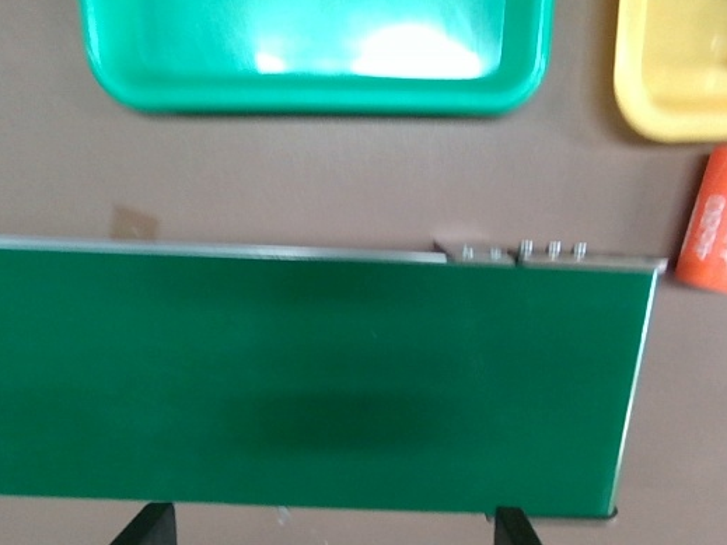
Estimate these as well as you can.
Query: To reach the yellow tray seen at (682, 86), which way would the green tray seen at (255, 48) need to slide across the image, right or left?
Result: Right
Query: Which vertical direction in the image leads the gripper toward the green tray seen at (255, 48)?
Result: Up
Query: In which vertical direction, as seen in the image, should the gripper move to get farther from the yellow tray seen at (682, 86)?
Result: Down
